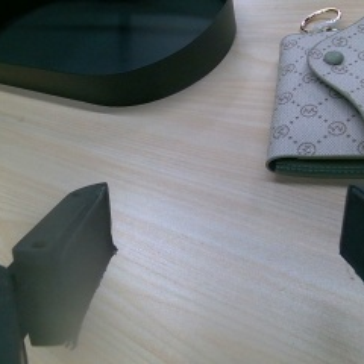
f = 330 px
Has the pouch at column 338, row 98 got more than 300 mm of space between it and the camera? Write 1 for yes and 0 for no.
0
Could you estimate how far pixel column 361, row 132 is from the camera?
153 mm
Tell me the distance from the viewpoint to pixel column 299, row 319.
136 mm
Report the depth value at pixel column 159, row 338.
147 mm
From pixel column 361, row 132, how far is the pouch at column 338, row 98?
24 mm
Verify: pixel column 217, row 50 has smaller depth from the camera than pixel column 304, row 279. Write 1 for yes and 0 for no.
0
What distance is pixel column 354, row 258 from the camera at?
90 mm
What's the distance from my viewpoint to pixel column 77, row 25?
338 mm
